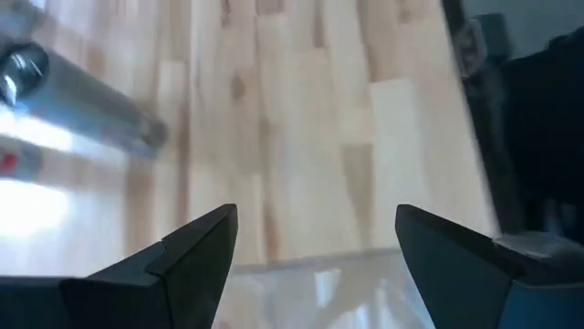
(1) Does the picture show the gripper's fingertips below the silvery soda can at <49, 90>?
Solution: Yes.
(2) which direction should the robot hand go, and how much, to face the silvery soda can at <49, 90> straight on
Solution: Roughly 20.1 cm to the left and 3.3 cm up.
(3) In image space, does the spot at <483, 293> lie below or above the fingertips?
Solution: In the frame, the spot at <483, 293> is below the fingertips.
